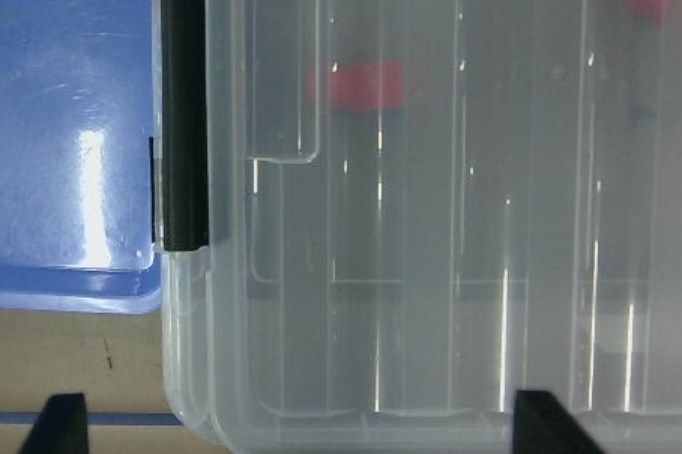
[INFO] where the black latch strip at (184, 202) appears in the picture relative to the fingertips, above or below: Above
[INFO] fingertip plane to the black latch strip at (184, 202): 18cm
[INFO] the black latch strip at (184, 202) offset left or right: Left by 4cm
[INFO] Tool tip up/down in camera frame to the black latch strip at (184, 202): Up
